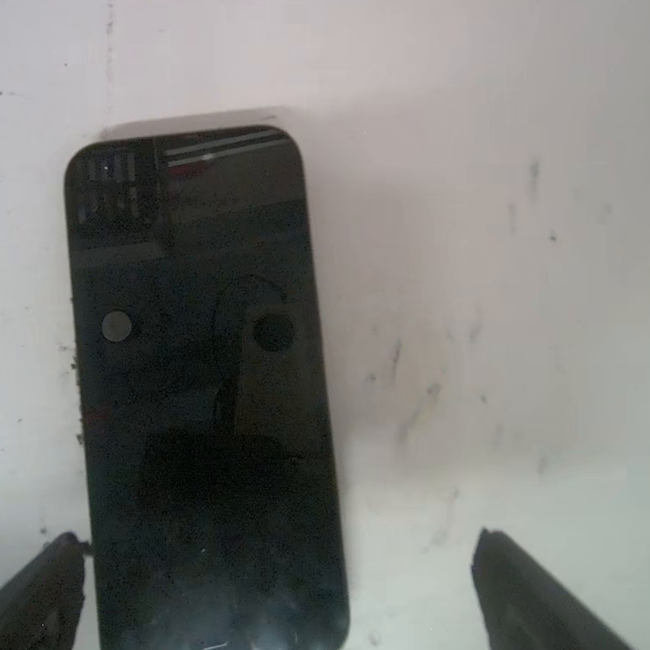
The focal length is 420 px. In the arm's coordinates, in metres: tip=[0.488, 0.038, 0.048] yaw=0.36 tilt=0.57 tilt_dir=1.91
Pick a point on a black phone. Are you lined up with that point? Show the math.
Black phone: pixel (205, 399)
Going straight down, the gripper lands at: (279, 508)
Gap right in the picture ≈ -0.022 m
Gap up in the picture ≈ 0.030 m
Picture right, in the arm's axes = (cos(yaw), sin(yaw)) = (cos(0.36), sin(0.36)) = (0.936, 0.352)
Picture up, in the arm's axes = (-sin(yaw), cos(yaw)) = (-0.352, 0.936)
Move = gap right * picture right + gap up * picture up = -0.022 * (0.936, 0.352) + 0.030 * (-0.352, 0.936) = (-0.031, 0.020) m
Goal = tip + move = (0.488, 0.038) + (-0.031, 0.020) = (0.457, 0.058) m
Length of the move = sqrt((-0.031)^2 + 0.020^2) = 0.037 m
Lined up (within 0.02 m)? 0.037 >= 0.02, so no
